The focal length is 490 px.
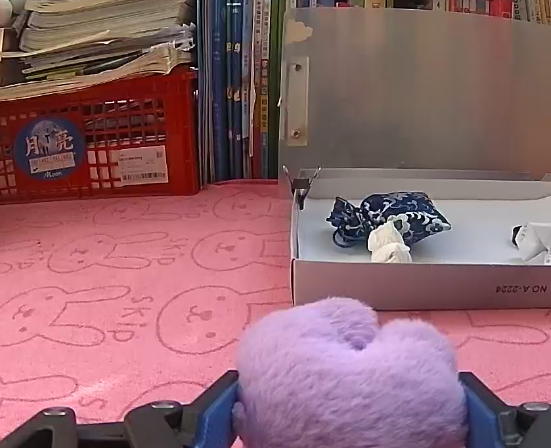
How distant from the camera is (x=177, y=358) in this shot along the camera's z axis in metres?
0.268

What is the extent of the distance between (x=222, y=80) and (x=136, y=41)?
10.9 centimetres

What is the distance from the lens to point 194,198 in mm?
539

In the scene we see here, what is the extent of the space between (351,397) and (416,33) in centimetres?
49.0

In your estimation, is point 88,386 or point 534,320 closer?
point 88,386

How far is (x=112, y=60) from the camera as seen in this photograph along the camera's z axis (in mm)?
476

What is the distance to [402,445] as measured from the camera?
106 mm

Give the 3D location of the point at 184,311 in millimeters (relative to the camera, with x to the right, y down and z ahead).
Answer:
(-60, 56, 315)

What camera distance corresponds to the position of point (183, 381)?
250 mm

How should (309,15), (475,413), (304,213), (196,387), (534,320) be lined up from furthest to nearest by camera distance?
1. (309,15)
2. (304,213)
3. (534,320)
4. (196,387)
5. (475,413)

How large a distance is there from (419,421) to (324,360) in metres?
0.029

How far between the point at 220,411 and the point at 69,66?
49.2 cm

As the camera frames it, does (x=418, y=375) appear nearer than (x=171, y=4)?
Yes

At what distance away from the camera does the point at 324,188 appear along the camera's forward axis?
502 mm

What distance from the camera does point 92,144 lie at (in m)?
0.546

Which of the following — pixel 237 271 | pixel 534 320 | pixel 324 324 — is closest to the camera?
pixel 324 324

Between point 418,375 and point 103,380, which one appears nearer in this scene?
point 418,375

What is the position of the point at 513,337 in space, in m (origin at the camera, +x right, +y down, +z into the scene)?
(0.142, 0.068, 0.266)

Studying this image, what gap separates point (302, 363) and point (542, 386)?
17.4 cm

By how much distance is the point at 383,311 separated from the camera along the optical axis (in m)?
0.303

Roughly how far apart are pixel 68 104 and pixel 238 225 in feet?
0.870

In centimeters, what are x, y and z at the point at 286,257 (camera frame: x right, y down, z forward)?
(0.9, 2.6, 38.4)

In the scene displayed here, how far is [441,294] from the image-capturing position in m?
0.296
